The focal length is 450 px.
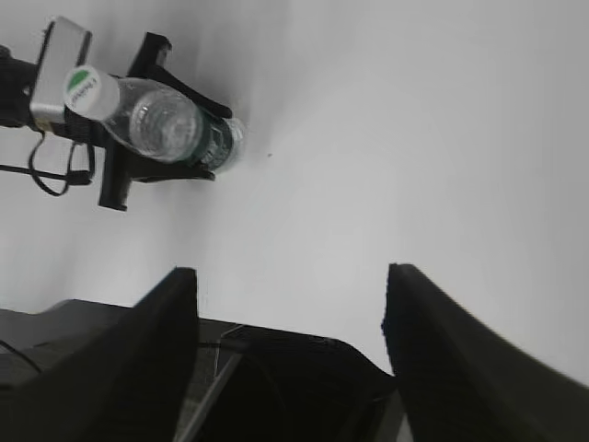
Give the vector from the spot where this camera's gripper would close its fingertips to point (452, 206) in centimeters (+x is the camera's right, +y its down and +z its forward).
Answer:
(13.2, -2.3, 26.0)

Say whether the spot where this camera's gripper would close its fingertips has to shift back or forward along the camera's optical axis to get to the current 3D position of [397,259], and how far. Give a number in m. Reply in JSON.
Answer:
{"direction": "forward", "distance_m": 0.277}

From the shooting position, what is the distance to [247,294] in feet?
1.458

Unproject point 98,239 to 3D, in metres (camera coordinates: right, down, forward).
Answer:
(-0.222, 0.040, 0.508)

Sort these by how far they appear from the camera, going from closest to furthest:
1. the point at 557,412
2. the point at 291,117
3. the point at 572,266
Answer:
the point at 557,412 → the point at 572,266 → the point at 291,117

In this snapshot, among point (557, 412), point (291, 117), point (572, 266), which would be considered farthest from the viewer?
point (291, 117)

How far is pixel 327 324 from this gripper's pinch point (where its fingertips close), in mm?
316

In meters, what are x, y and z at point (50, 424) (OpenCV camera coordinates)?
(-0.032, 0.029, 0.059)

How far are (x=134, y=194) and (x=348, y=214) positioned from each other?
234 mm

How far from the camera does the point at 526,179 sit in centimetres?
36.1

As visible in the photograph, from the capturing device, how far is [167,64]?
470 mm

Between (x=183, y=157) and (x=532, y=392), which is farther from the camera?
(x=183, y=157)

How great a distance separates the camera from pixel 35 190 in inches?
21.06

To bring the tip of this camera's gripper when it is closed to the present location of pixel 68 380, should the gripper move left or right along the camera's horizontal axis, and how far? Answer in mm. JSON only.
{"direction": "left", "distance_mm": 34}

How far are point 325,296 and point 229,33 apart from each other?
271mm

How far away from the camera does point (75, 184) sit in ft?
1.596

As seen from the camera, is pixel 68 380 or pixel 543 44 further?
pixel 543 44

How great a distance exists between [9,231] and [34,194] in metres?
0.061

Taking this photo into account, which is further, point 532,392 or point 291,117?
point 291,117

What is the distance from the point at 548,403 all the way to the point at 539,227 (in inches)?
13.14

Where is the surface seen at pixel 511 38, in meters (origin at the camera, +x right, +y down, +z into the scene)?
(0.171, -0.132, 0.364)

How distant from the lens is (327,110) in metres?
0.412

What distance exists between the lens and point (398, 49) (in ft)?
1.287

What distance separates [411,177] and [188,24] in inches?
10.68

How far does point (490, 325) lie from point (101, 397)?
366mm

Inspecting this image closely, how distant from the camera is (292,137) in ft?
1.397

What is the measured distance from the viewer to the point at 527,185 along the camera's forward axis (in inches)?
14.20
